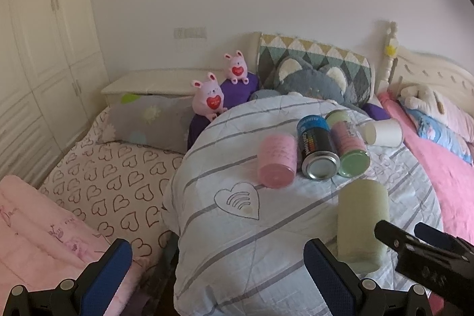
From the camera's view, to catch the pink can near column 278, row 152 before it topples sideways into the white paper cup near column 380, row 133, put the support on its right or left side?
right
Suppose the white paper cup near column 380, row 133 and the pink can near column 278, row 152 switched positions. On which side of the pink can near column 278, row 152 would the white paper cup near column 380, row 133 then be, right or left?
left
